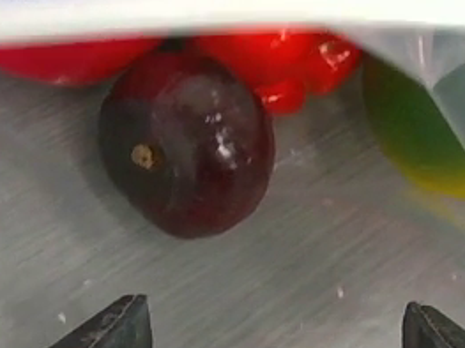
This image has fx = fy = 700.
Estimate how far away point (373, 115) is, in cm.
23.6
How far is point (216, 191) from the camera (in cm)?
18.7
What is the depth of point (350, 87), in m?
0.261
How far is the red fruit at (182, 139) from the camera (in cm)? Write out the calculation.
Real span ≈ 5.1 cm
Edge pixels: (118, 82), (256, 206)
Span in the image = √((256 − 118)² + (206 − 82)²) = 186 px
Distance from the camera = focal length × real span ÷ span in the image = 700 × 5.1 ÷ 186 = 19.2 cm
